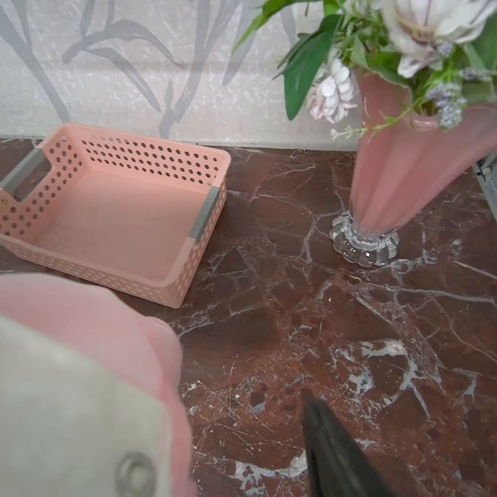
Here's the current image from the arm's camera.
<question>Which direction and how far sideways to align the fingertips with the pink perforated basket at [117, 220]? Use meters.</question>
<answer>Left: 0.193 m</answer>
